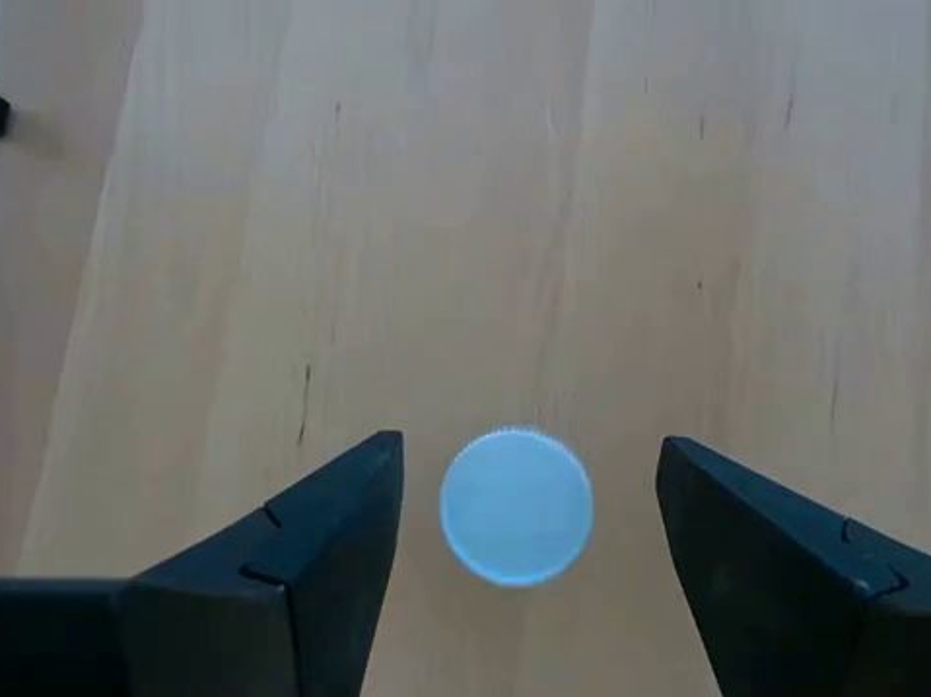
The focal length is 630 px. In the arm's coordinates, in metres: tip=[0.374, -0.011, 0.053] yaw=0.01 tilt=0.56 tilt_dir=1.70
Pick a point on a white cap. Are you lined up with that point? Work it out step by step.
White cap: pixel (516, 492)
Spot straight below the gripper: (534, 465)
Offset right in the image ≈ -0.003 m
Offset up in the image ≈ -0.005 m
Image right, in the arm's axes = (cos(yaw), sin(yaw)) = (cos(0.01), sin(0.01)) = (1.000, 0.010)
Image up, in the arm's axes = (-sin(yaw), cos(yaw)) = (-0.010, 1.000)
Move = offset right × image right + offset up × image up = -0.003 × (1.000, 0.010) + (-0.005) × (-0.010, 1.000) = (-0.003, -0.005) m
Target = tip + move = (0.374, -0.011) + (-0.003, -0.005) = (0.371, -0.016) m
Length of the move = √((-0.003)² + (-0.005)²) = 0.006 m
Lined up (within 0.02 m)? 0.006 < 0.02, so yes
